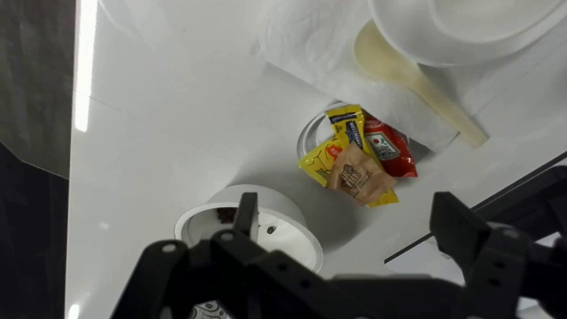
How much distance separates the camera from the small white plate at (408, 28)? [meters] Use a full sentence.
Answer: The distance between the lens and the small white plate at (408, 28) is 0.203 meters.
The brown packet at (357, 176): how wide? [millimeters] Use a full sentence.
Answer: Measured across, the brown packet at (357, 176) comes to 49 millimeters.
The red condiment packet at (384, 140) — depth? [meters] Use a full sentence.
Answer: Measured from the camera, the red condiment packet at (384, 140) is 0.260 meters away.
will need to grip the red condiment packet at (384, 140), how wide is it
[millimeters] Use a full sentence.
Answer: A grasp on the red condiment packet at (384, 140) requires a jaw opening of about 24 millimeters.
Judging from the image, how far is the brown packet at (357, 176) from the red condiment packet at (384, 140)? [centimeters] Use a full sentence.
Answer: distance from the brown packet at (357, 176) to the red condiment packet at (384, 140) is roughly 3.7 centimeters
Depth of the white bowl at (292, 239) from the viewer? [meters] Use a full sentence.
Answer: Relative to the camera, the white bowl at (292, 239) sits at a depth of 0.378 meters.
